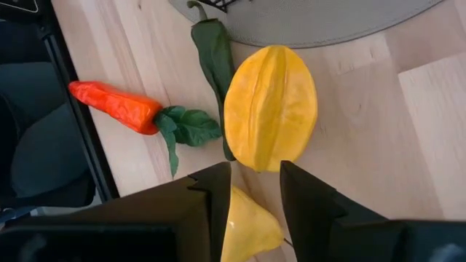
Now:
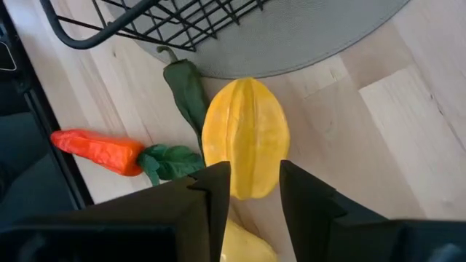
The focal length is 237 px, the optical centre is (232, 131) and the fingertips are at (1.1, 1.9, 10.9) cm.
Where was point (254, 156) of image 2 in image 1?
[278, 128]
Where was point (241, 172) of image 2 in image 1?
[262, 142]
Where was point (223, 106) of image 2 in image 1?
[251, 73]
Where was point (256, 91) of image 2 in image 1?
[289, 61]
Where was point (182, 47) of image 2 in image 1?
[213, 5]
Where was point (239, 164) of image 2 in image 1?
[262, 134]
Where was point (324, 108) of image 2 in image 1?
[356, 89]
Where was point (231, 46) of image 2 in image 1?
[266, 10]
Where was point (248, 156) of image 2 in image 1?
[272, 127]
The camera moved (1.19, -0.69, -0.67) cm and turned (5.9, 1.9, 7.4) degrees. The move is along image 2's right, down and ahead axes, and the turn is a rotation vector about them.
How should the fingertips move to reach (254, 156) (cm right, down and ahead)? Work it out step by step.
Match in image 1: (278, 128)
Lens distortion: small
Corrected for the turn = (278, 128) rotated by (-5.9, -1.9, -7.4) degrees = (271, 147)
Shift in x = 271 − 254 = 17 px
Pixels from centre = 271 − 232 = 39 px
Depth = (focal length × move right − pixels from centre × move ahead) ÷ shift = (237 × 1.19 − 39 × (-0.67)) ÷ 17 = (282.03 − (-26.13)) ÷ 17 = 308.16 ÷ 17 = 18.1 cm
Right of the camera = (x − centre x) × depth ÷ focal length = (254 − 232) × 18.1 ÷ 237 = 1.7 cm
Down from the camera = (y − centre y) × depth ÷ focal length = (156 − 131) × 18.1 ÷ 237 = 1.9 cm
From the fingertips = (right, down, depth) − fingertips = (1.7, 1.9, 18.1) − (1.1, 1.9, 10.9) = (0.6, 0.0, 7.2) cm
Would the fingertips close on that exact spot? no
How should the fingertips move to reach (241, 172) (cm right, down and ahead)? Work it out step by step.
Match in image 1: (262, 142)
Lens distortion: small
Corrected for the turn = (262, 142) rotated by (-5.9, -1.9, -7.4) degrees = (257, 163)
Shift in x = 257 − 241 = 16 px
Pixels from centre = 257 − 232 = 25 px
Depth = (focal length × move right − pixels from centre × move ahead) ÷ shift = (237 × 1.19 − 25 × (-0.67)) ÷ 16 = (282.03 − (-16.75)) ÷ 16 = 298.78 ÷ 16 = 18.7 cm
Right of the camera = (x − centre x) × depth ÷ focal length = (241 − 232) × 18.7 ÷ 237 = 0.7 cm
Down from the camera = (y − centre y) × depth ÷ focal length = (172 − 131) × 18.7 ÷ 237 = 3.2 cm
From the fingertips = (right, down, depth) − fingertips = (0.7, 3.2, 18.7) − (1.1, 1.9, 10.9) = (-0.4, 1.3, 7.8) cm
Would the fingertips close on that exact spot? no
